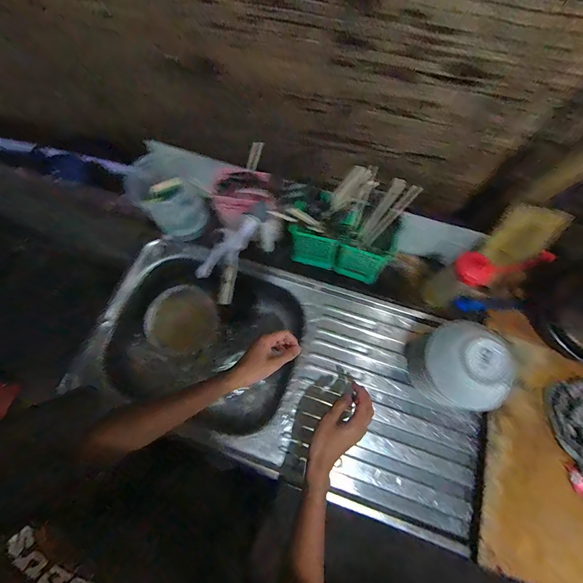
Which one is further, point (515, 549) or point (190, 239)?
point (190, 239)

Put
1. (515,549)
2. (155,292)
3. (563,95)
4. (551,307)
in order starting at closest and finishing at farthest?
1. (563,95)
2. (515,549)
3. (551,307)
4. (155,292)

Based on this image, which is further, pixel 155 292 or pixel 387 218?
pixel 155 292

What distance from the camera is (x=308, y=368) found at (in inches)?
26.27

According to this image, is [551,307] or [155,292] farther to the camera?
[155,292]

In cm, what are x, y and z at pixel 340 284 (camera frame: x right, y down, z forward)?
(11.8, -1.8, 72.8)

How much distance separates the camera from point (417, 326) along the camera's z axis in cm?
68.5

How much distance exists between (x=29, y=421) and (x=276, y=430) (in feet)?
1.62

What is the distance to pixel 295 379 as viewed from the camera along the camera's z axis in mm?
664

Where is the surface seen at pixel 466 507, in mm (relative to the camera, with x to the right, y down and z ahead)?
(330, 407, 568)

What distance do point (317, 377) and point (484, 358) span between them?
12.56 inches

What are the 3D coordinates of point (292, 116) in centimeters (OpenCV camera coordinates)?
(0.3, -34.2, 59.0)

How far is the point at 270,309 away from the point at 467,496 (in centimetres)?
58.7

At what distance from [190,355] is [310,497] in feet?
1.57

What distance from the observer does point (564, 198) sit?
1.939ft

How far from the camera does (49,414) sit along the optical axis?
0.63 m

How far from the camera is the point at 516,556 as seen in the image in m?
0.52

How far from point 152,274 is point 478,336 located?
2.451 ft

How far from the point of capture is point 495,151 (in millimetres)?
554

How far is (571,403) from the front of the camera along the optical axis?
574mm

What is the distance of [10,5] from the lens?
402 mm

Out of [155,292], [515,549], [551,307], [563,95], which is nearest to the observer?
[563,95]

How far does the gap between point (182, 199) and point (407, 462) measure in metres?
0.76
